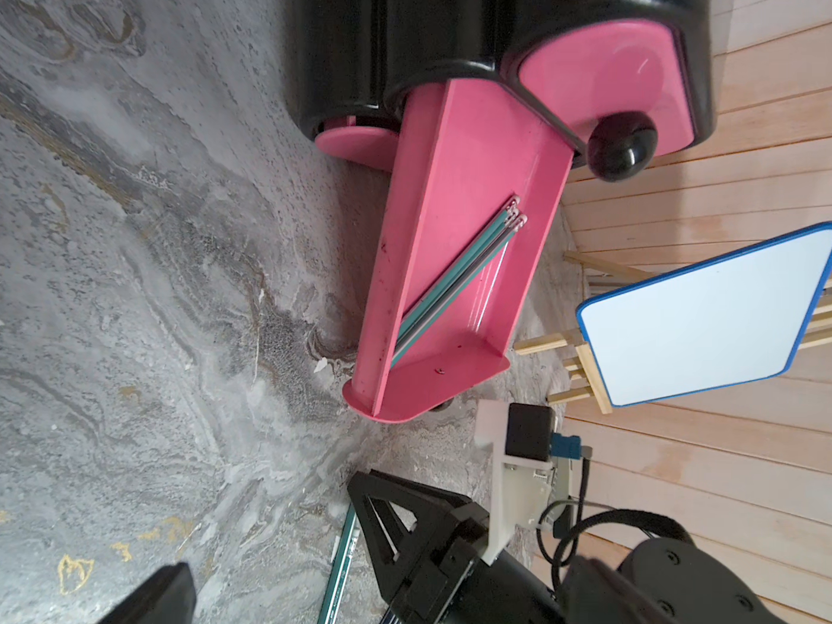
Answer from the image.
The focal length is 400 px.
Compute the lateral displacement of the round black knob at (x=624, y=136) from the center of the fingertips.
Right: 4.6in
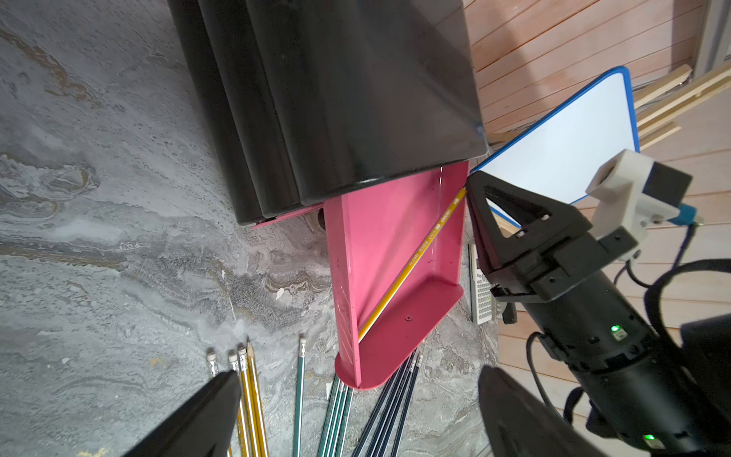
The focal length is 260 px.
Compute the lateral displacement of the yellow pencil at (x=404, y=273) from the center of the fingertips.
Right: 1.6in
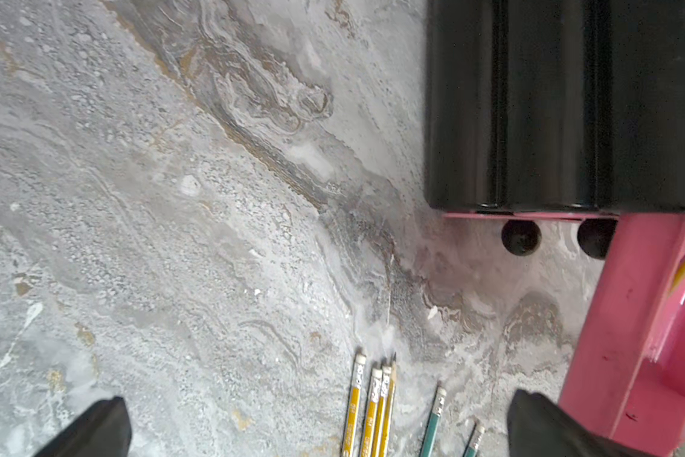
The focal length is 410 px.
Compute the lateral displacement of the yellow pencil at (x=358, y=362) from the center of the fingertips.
Right: 1.1in
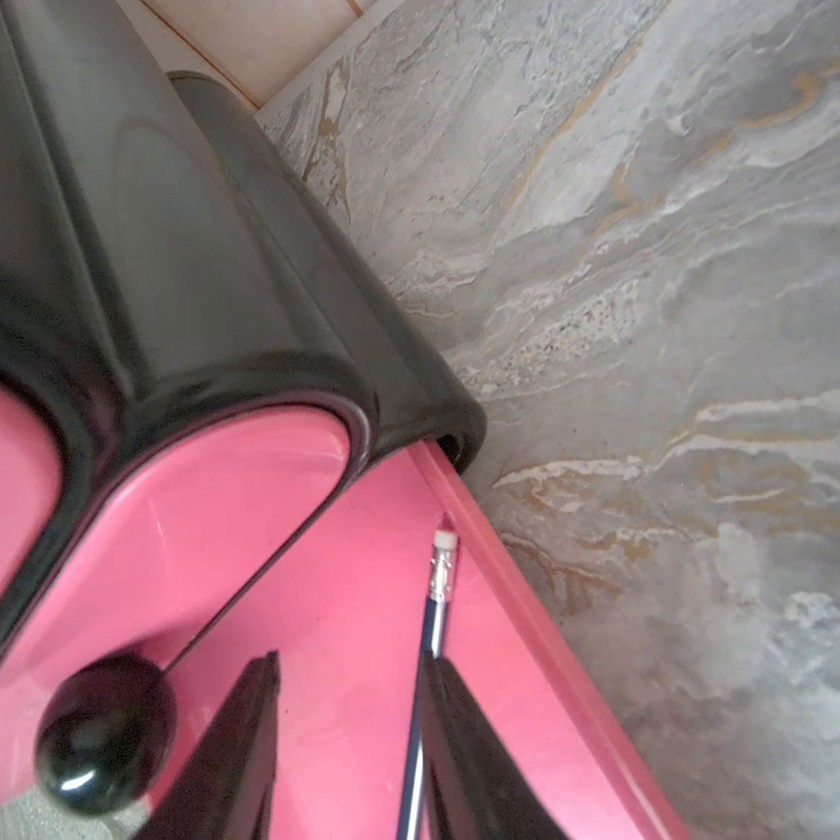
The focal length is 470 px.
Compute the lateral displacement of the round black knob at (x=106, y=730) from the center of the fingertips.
Left: 2.2in
